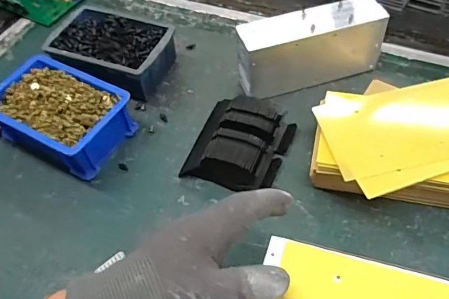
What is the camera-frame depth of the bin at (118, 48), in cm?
55.1
